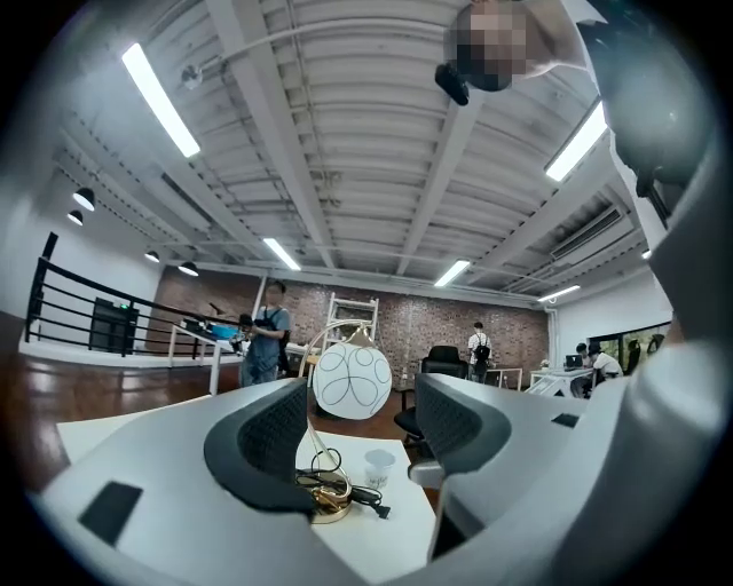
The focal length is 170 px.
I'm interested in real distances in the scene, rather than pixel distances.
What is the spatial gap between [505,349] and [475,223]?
392.2cm

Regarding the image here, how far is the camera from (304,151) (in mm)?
1644

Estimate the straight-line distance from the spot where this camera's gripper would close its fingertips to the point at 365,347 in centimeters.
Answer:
17.3

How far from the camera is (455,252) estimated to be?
10.902ft

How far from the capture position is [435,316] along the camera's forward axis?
4316 millimetres

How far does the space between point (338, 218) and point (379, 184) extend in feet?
3.339

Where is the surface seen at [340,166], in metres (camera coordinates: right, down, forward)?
(-0.271, -1.512, 1.842)

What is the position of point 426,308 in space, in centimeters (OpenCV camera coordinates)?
(168.1, 49.6, 438.2)

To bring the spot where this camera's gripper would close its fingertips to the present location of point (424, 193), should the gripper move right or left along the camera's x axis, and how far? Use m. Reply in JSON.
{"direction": "right", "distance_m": 0.757}

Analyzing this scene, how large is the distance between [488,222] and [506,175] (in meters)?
0.934

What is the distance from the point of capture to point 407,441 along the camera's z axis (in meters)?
1.549

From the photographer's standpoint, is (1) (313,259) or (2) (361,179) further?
(1) (313,259)

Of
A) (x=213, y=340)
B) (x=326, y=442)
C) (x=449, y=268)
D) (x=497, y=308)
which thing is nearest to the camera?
(x=326, y=442)

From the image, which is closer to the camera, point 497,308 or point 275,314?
point 275,314

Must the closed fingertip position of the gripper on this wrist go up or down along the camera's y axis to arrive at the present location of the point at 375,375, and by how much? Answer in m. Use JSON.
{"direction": "down", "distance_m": 0.078}

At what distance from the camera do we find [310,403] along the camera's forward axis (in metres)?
2.412

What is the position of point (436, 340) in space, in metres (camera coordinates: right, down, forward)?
(1.899, 1.308, 4.136)

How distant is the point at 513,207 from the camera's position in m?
1.878

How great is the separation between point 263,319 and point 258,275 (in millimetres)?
3676

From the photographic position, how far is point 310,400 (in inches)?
100.91

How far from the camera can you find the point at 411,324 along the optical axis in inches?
168.03

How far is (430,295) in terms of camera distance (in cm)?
439.6

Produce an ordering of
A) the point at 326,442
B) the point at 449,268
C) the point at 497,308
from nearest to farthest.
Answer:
the point at 326,442 → the point at 449,268 → the point at 497,308

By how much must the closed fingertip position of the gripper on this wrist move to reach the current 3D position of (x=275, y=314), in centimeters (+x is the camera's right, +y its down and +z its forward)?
(-92.7, 20.5, 158.3)

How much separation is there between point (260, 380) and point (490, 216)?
3745mm

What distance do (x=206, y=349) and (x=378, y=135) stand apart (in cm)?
547.4

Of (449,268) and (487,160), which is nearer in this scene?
(487,160)
